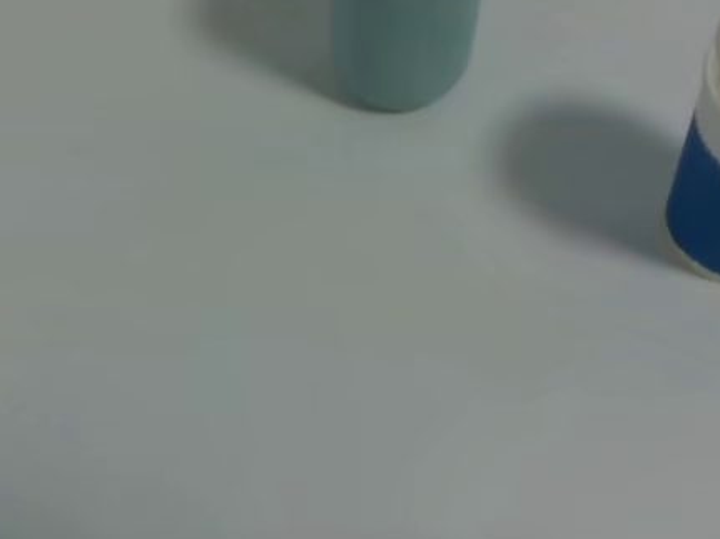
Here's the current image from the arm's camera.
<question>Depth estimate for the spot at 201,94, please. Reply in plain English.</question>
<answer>Seen from the camera, the spot at 201,94 lies at a depth of 450 mm.</answer>
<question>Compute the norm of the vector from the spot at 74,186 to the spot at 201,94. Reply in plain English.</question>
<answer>The spot at 74,186 and the spot at 201,94 are 71 mm apart.</answer>
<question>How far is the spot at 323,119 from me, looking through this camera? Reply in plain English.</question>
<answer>The camera sees the spot at 323,119 at a depth of 444 mm.</answer>
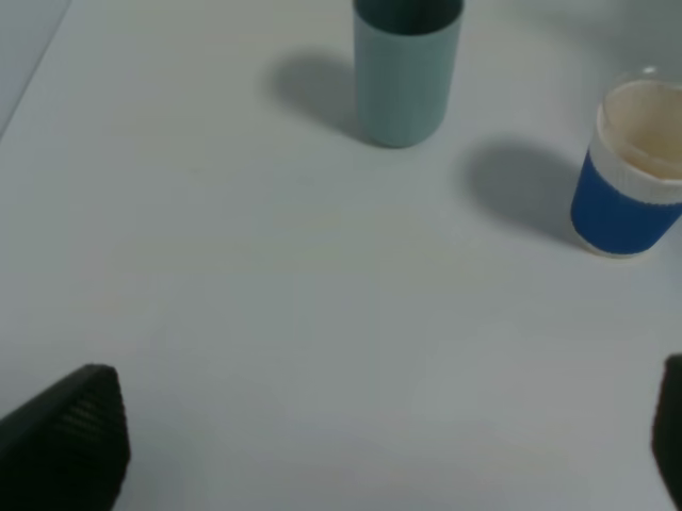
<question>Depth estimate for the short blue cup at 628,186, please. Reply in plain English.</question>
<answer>Seen from the camera, the short blue cup at 628,186 lies at a depth of 336 mm.</answer>
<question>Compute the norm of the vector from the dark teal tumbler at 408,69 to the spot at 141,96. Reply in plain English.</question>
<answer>The dark teal tumbler at 408,69 and the spot at 141,96 are 212 mm apart.</answer>
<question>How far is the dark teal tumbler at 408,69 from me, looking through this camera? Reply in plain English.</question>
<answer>The camera sees the dark teal tumbler at 408,69 at a depth of 380 mm.</answer>
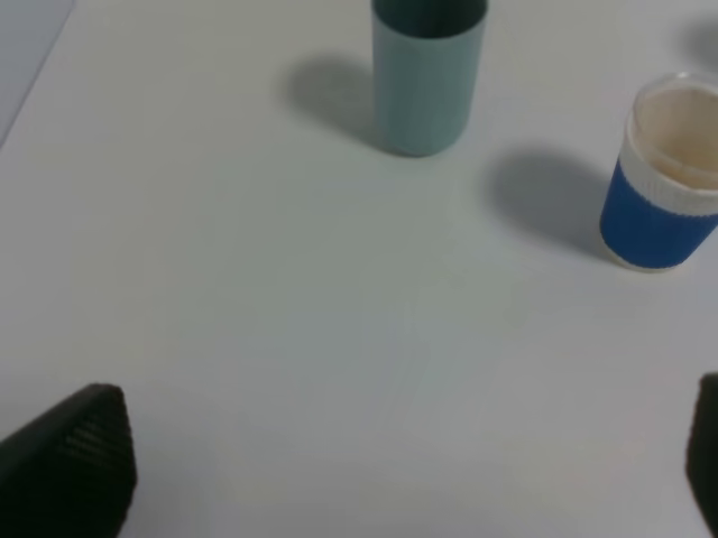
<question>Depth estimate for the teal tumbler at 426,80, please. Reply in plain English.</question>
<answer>Seen from the camera, the teal tumbler at 426,80 lies at a depth of 384 mm.</answer>
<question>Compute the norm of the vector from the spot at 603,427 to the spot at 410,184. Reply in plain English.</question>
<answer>The spot at 603,427 and the spot at 410,184 are 184 mm apart.</answer>
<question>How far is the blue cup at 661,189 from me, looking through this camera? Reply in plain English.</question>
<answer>The camera sees the blue cup at 661,189 at a depth of 332 mm.</answer>
